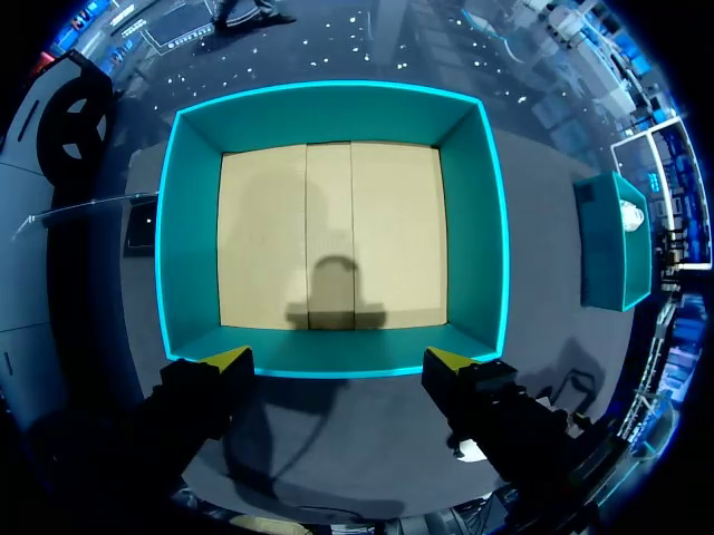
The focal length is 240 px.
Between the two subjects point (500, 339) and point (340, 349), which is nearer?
point (500, 339)

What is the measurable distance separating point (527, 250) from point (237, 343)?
0.494 metres

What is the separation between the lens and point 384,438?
344mm

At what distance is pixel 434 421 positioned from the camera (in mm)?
346

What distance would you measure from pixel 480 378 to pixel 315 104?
0.293 meters

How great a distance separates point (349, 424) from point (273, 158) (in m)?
0.451

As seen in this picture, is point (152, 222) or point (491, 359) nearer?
point (491, 359)

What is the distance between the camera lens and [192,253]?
0.852ft

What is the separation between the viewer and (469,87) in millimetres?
336

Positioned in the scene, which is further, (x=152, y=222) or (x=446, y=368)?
(x=152, y=222)

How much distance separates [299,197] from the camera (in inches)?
12.88

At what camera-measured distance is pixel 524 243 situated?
0.347 metres

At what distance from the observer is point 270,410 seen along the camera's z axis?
1.105 feet

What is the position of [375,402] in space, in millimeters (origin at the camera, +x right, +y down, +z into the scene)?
(44, 224, 342)

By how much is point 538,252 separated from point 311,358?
439 mm

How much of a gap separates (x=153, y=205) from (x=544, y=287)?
0.774 metres

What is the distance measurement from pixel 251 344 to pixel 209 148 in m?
0.286

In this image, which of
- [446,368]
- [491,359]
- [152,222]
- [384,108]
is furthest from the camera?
[152,222]

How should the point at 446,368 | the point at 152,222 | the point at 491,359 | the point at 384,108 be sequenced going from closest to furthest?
the point at 446,368 < the point at 491,359 < the point at 384,108 < the point at 152,222

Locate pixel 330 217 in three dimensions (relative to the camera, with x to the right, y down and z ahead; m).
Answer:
(-0.026, -0.069, 0.330)

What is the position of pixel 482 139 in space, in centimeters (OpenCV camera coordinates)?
(15.3, -14.5, 21.0)

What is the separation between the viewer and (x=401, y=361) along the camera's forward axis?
217 millimetres

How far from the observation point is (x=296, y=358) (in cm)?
22.9
